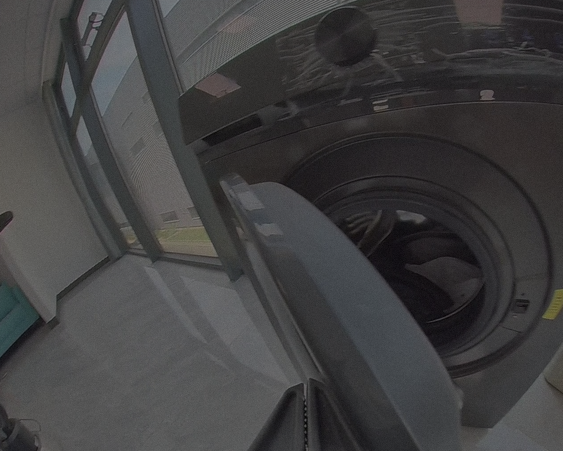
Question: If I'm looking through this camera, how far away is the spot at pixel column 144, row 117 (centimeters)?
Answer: About 153.2cm

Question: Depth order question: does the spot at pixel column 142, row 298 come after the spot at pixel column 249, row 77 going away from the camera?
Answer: Yep

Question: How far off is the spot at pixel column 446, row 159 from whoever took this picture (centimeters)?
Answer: About 20.2cm

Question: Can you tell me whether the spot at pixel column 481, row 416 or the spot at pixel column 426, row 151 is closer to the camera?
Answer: The spot at pixel column 426, row 151

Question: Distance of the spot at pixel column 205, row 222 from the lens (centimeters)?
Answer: About 134.0cm

